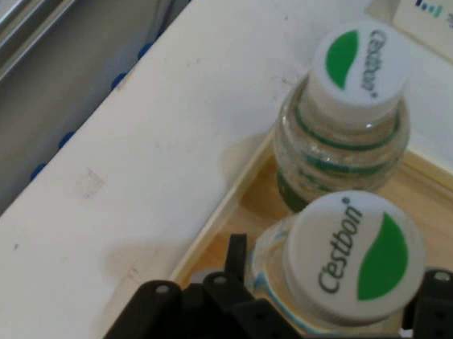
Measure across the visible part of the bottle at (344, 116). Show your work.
Real size ≈ 5.2 cm
Endpoints: (279, 116), (407, 116)
Apparent size = 407 − 279 = 128 px
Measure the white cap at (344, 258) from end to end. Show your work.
Real size ≈ 3.8 cm
Endpoints: (283, 258), (424, 258)
Apparent size = 424 − 283 = 141 px
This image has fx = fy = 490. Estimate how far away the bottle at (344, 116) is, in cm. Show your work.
Depth = focal length × real size / apparent size = 490 × 5.2 / 128 = 19.9 cm
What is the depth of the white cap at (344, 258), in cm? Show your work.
Depth = focal length × real size / apparent size = 490 × 3.8 / 141 = 13.2 cm
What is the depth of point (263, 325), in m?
0.106
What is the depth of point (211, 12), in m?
0.395
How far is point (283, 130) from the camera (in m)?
0.215
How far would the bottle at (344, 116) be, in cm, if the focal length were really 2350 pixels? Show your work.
Depth = focal length × real size / apparent size = 2350 × 5.2 / 128 = 95.5 cm
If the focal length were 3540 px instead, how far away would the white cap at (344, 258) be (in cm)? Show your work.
Depth = focal length × real size / apparent size = 3540 × 3.8 / 141 = 95.4 cm
